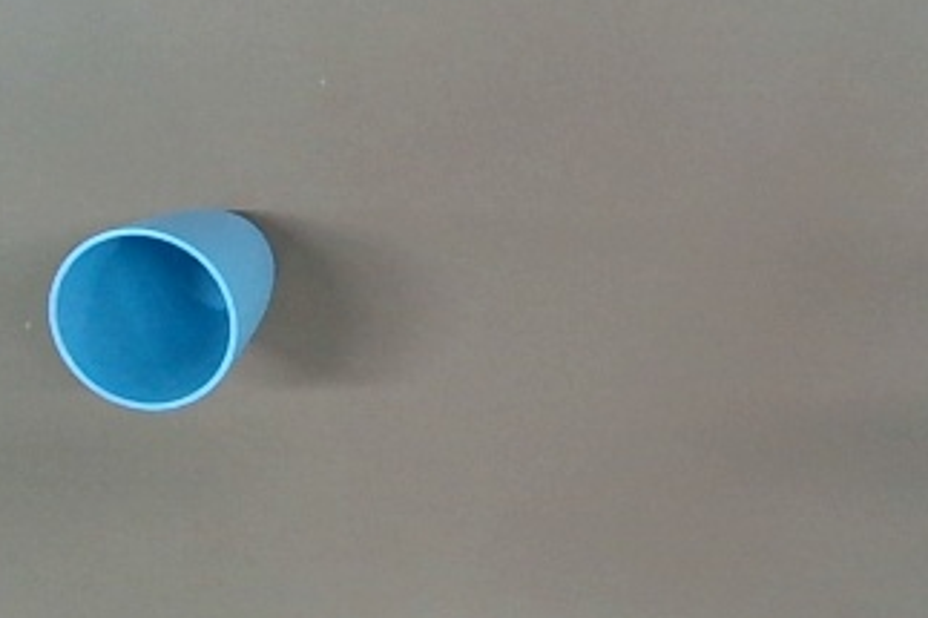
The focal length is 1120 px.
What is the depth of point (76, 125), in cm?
54.2
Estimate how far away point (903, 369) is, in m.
0.57
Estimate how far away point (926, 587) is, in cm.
60.5
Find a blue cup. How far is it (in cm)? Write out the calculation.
Position in the image: (159, 297)
Edge pixels: (162, 217), (162, 409)
Apparent span = 409 - 217 = 192 px
Real span ≈ 8.3 cm
Depth = focal length × real span / apparent span = 1120 × 8.3 / 192 = 48.4 cm
